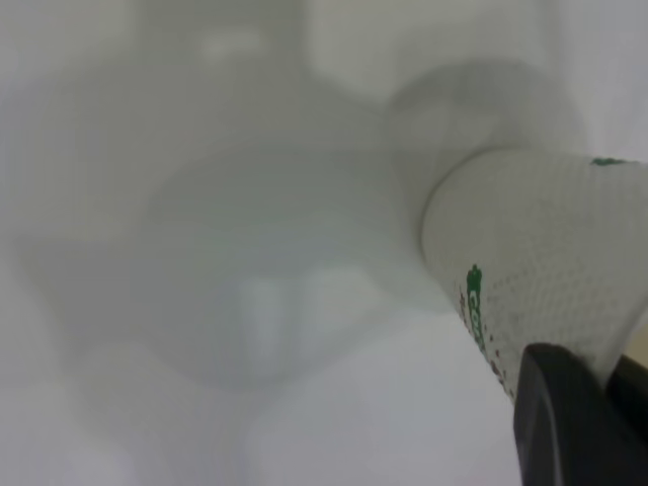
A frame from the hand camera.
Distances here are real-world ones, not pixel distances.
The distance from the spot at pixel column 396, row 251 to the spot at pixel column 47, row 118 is 126 millimetres.
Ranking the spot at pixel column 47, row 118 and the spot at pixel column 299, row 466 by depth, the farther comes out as the spot at pixel column 299, row 466.
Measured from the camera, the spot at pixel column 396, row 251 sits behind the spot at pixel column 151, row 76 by 39 millimetres.
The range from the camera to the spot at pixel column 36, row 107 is 191 millimetres.
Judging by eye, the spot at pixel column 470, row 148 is 221 millimetres from the camera.
